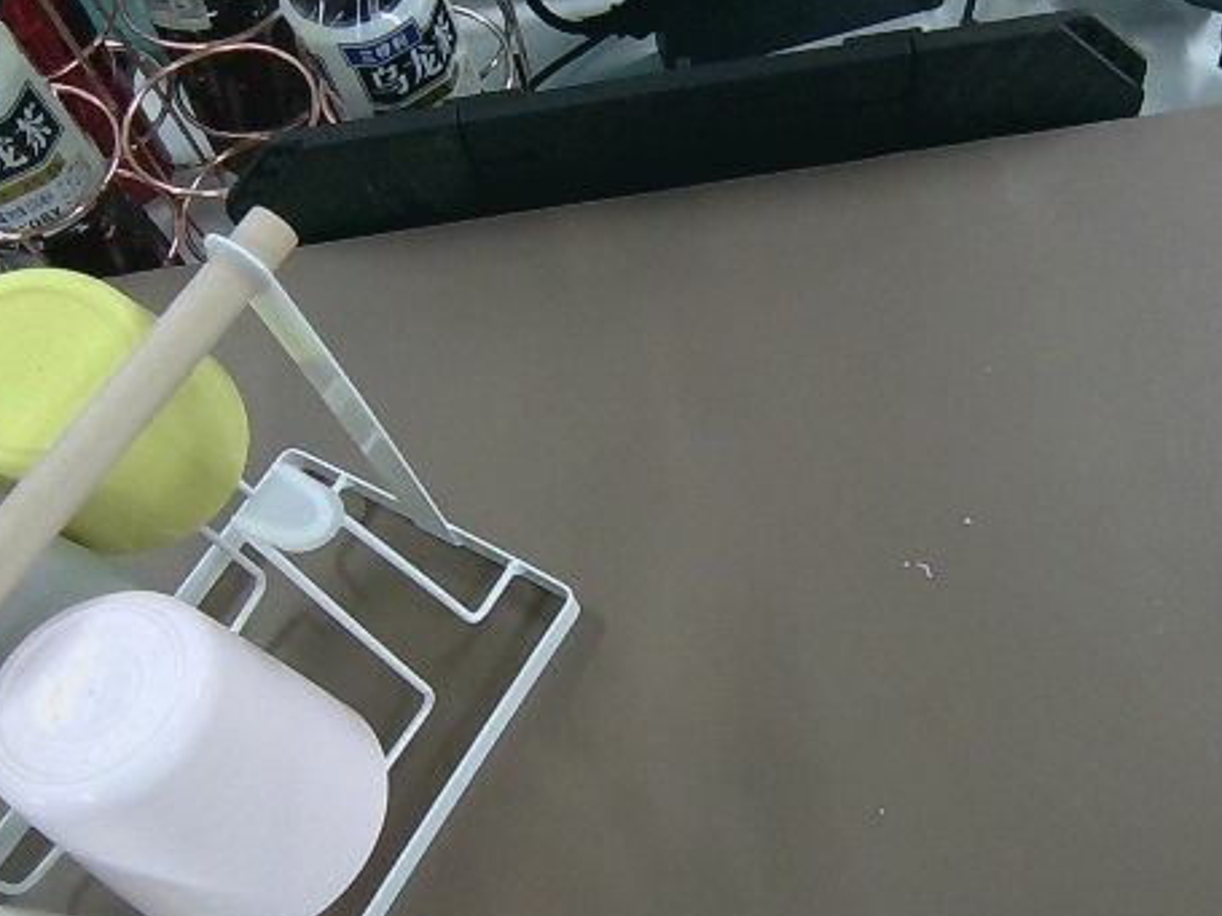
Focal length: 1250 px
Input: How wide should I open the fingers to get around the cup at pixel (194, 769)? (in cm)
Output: 6.4 cm
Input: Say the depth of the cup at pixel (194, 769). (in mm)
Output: 282 mm
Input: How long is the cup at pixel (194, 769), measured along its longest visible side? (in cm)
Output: 10.0 cm
